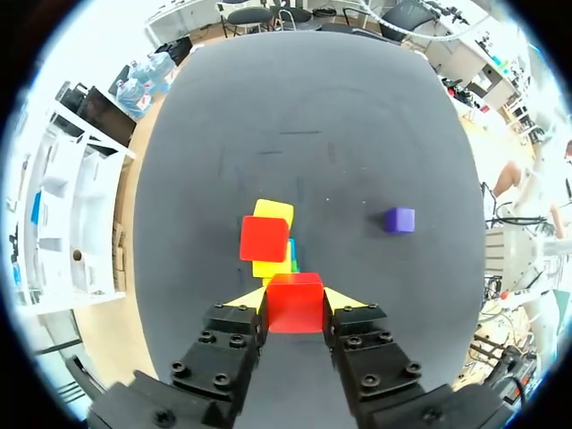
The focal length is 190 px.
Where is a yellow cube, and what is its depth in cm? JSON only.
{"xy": [264, 209], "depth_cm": 15.9}
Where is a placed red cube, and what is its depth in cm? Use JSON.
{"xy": [263, 234], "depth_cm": 12.5}
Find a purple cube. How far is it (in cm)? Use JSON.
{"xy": [399, 218], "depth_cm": 21.1}
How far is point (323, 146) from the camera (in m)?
0.257
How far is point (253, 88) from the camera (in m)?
0.278
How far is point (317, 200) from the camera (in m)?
0.246
